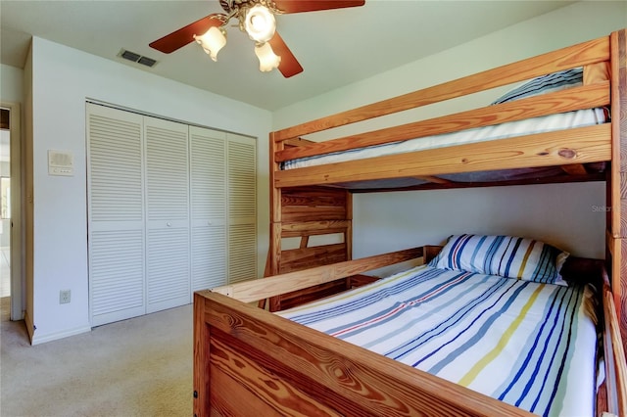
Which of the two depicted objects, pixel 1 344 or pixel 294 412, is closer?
pixel 294 412

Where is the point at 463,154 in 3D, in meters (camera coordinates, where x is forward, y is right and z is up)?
(1.17, 0.63, 0.23)

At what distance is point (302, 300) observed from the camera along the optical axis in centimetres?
208

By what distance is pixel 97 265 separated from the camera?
240 centimetres

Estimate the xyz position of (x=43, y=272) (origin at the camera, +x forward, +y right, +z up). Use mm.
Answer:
(2117, -2053, -488)

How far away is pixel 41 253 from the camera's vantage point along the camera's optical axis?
211 cm

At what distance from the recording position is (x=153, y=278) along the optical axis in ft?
8.97

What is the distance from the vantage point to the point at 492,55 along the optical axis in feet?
6.98

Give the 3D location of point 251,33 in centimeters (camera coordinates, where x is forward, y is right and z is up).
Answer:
(143, -32, 90)

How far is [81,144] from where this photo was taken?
90.9 inches

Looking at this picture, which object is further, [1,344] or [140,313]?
[140,313]

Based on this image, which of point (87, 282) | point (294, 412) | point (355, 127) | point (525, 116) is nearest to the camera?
point (294, 412)

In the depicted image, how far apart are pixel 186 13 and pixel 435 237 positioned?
2507 millimetres

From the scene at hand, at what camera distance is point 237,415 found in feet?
2.66

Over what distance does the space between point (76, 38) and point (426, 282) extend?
3079 millimetres

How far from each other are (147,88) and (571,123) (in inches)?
123

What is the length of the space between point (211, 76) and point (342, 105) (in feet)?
4.47

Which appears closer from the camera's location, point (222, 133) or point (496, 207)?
point (496, 207)

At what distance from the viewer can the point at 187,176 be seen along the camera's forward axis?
297 cm

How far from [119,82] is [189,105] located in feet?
2.05

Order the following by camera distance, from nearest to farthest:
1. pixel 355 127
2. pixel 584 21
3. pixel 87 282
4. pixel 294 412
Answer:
pixel 294 412 → pixel 584 21 → pixel 87 282 → pixel 355 127

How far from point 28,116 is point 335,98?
8.93 ft

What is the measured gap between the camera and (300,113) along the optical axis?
3.40 m
